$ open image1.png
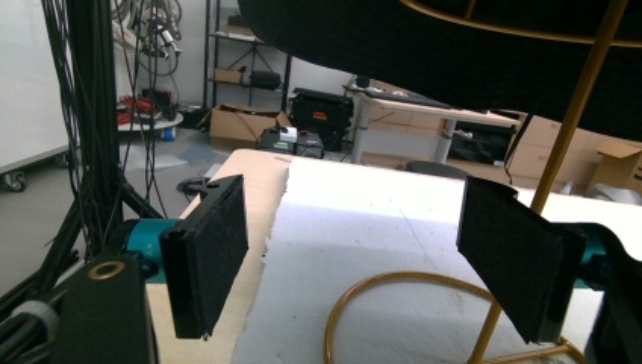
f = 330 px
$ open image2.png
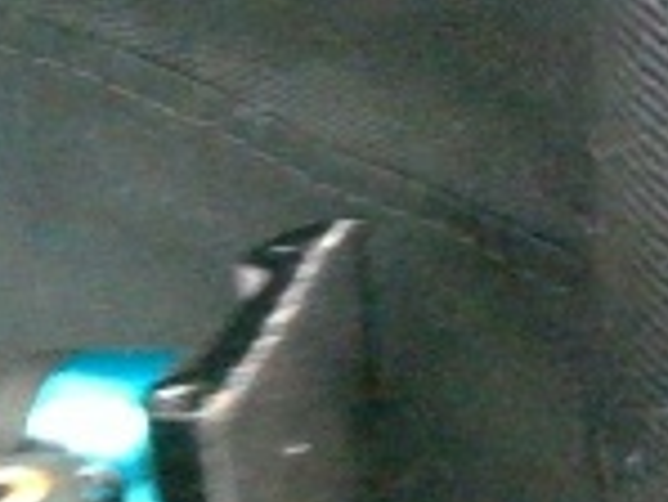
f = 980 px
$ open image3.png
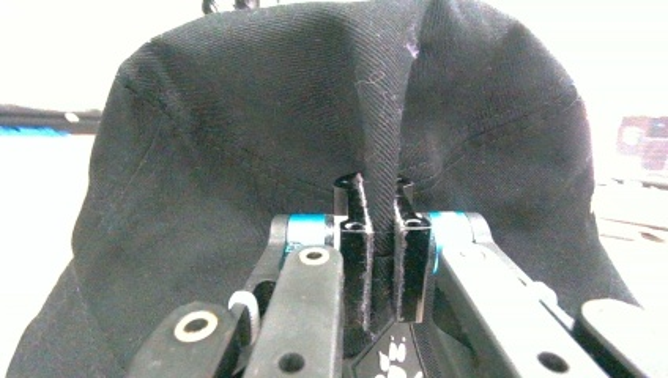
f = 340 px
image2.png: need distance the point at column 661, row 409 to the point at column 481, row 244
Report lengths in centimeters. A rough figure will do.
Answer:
4 centimetres
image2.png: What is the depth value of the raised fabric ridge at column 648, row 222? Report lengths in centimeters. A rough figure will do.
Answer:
6 centimetres
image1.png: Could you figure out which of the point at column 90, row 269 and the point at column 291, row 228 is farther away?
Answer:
the point at column 291, row 228
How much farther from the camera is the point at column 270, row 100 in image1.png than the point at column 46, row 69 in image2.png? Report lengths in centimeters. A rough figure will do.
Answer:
320 centimetres
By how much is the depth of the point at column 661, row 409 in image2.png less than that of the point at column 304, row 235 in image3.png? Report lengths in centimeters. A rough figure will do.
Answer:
3 centimetres
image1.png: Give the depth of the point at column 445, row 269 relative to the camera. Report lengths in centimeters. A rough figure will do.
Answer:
28 centimetres
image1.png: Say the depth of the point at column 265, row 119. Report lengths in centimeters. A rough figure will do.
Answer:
261 centimetres
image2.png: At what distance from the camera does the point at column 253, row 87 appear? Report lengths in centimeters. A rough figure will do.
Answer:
10 centimetres
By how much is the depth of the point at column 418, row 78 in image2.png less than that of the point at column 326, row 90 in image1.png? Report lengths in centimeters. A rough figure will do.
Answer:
323 centimetres
